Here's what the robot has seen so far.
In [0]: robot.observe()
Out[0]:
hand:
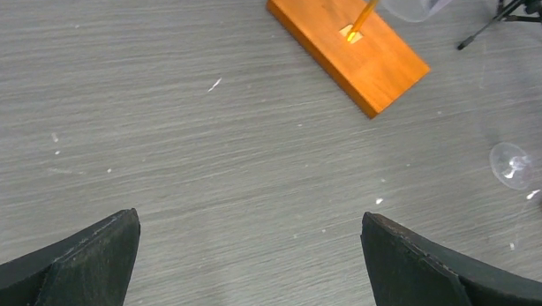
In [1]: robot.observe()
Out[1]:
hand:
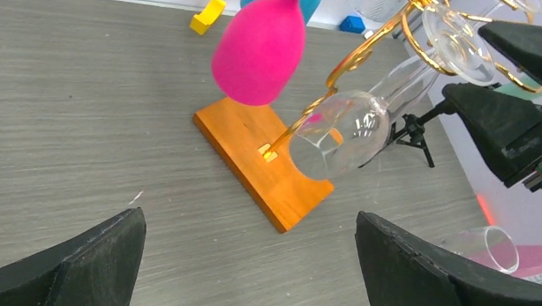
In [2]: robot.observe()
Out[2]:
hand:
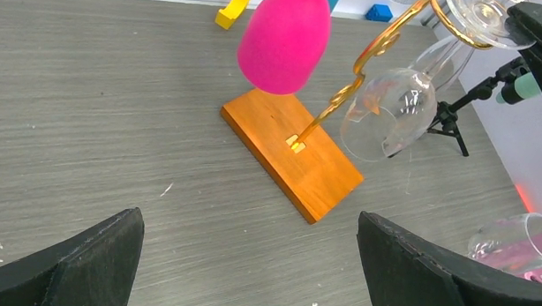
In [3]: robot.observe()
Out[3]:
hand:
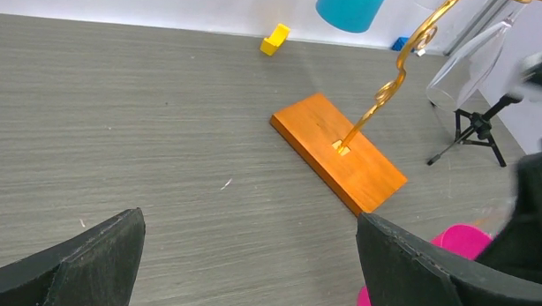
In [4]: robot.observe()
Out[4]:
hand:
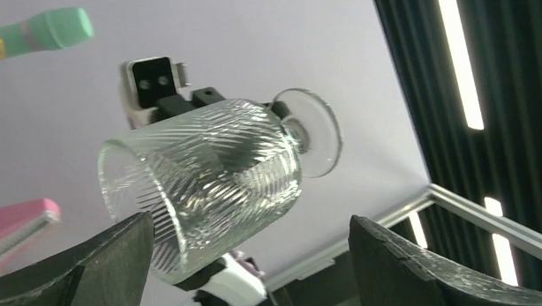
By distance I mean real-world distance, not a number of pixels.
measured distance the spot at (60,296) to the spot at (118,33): 0.734 m
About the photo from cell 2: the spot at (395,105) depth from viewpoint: 0.334 m
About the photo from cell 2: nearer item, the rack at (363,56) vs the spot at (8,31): The rack at (363,56)
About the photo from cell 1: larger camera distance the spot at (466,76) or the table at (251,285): The table at (251,285)
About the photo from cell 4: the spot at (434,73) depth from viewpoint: 2.720 m
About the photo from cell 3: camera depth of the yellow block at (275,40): 0.731 m
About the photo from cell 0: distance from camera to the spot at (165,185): 0.401 m
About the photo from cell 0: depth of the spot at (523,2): 0.586 m
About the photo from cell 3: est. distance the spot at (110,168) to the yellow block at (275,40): 0.405 m
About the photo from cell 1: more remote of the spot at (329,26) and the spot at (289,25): The spot at (329,26)
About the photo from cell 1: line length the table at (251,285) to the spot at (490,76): 0.358 m
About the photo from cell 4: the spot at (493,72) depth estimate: 2.244 m
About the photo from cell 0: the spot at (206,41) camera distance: 0.484 m
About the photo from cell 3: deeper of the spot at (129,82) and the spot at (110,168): The spot at (129,82)
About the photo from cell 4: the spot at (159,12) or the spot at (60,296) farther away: The spot at (159,12)
